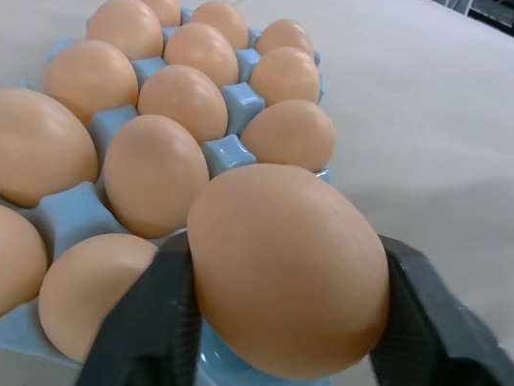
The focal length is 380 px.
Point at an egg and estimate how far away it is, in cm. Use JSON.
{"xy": [285, 268], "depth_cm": 7.0}
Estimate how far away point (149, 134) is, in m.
0.14
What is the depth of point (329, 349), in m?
0.07
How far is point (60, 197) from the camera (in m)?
0.14
